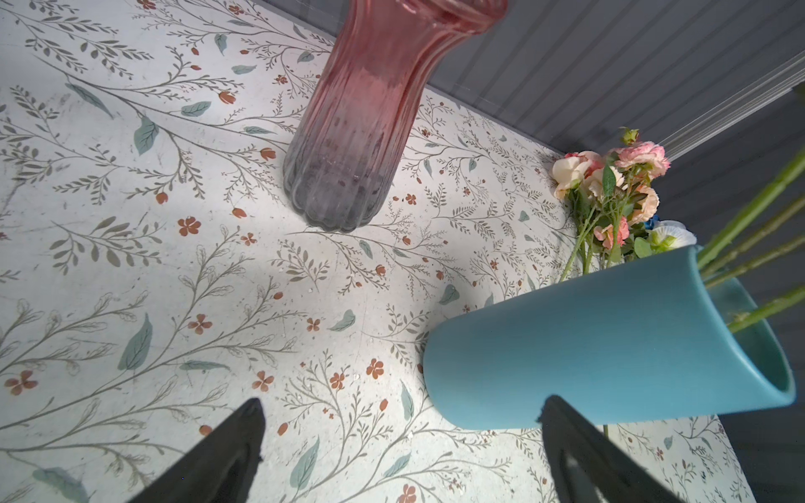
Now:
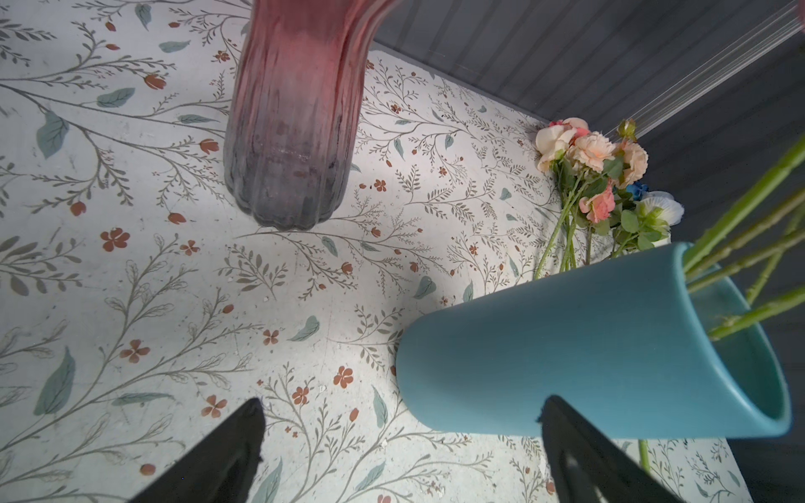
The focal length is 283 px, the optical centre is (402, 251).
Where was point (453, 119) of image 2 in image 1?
[476, 145]
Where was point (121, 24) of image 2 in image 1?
[203, 49]
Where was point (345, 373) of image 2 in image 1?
[377, 365]
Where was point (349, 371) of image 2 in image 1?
[380, 364]
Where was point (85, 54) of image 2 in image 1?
[174, 72]
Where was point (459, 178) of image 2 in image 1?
[481, 198]
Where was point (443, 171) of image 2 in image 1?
[467, 191]
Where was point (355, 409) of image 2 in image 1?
[384, 399]
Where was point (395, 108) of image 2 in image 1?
[425, 133]
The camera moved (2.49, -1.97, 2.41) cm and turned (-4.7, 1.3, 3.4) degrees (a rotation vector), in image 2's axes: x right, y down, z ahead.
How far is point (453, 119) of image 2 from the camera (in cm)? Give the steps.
In image 1: (476, 145)
Lens distortion: small, but non-square pixels can throw off triangulation
Estimated depth ≈ 45.0 cm
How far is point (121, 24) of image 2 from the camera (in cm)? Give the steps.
In image 1: (203, 49)
Lens distortion: small, but non-square pixels can throw off triangulation
Estimated depth ≈ 26.4 cm
